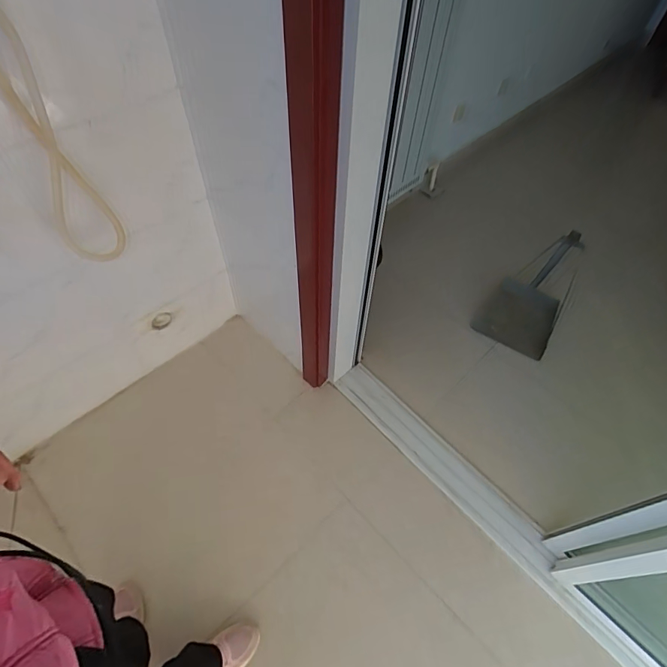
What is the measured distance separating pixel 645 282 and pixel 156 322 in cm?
237.6

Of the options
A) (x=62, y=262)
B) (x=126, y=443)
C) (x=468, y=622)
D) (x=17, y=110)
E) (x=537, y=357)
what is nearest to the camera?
(x=17, y=110)

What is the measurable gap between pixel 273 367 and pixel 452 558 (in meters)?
0.820

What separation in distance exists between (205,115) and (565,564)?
1.444 metres

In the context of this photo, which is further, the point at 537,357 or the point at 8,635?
the point at 537,357

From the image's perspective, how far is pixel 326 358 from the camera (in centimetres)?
146.1

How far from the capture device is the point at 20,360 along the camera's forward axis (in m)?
1.078

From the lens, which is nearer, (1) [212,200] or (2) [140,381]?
(1) [212,200]

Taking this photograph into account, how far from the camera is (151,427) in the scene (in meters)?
1.430

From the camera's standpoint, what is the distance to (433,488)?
1299mm

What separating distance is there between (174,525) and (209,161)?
1.046m

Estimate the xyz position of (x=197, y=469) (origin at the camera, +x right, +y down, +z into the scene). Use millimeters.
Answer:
(-443, 441, 1366)

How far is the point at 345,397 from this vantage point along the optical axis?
4.744ft

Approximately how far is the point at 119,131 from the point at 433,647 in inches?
59.02

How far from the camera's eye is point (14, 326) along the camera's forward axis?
3.317 feet

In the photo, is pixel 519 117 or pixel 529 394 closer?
pixel 529 394

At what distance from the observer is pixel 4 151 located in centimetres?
76.9

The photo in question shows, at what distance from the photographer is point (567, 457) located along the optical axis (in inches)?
56.30

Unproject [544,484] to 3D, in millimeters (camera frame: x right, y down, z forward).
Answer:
(728, 521, 1448)

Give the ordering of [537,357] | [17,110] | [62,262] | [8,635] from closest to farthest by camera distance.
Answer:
[8,635] → [17,110] → [62,262] → [537,357]

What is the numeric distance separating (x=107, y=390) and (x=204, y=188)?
74.1 centimetres

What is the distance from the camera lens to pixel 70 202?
86.9cm

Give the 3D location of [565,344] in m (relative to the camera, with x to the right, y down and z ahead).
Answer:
(0.846, 0.040, 1.530)
